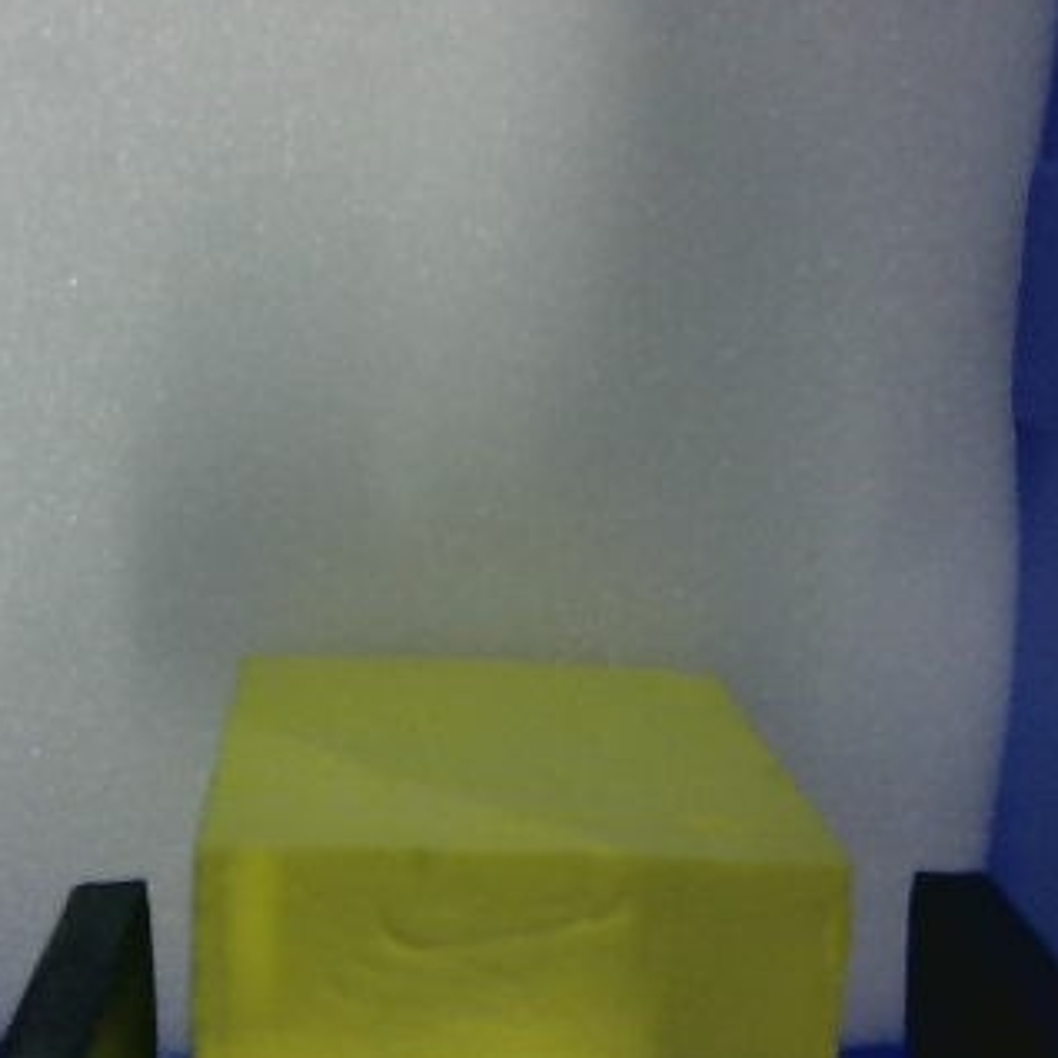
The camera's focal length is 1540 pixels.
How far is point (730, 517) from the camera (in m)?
0.197
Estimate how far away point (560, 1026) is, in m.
0.142
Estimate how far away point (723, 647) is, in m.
0.199
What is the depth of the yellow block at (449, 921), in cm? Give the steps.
Actual span ≈ 6.0 cm
Opposite edges: (194, 921), (850, 921)
Span in the image = 850 - 194 = 656 px
Depth = focal length × actual span / span in the image = 1540 × 6.0 / 656 = 14.1 cm
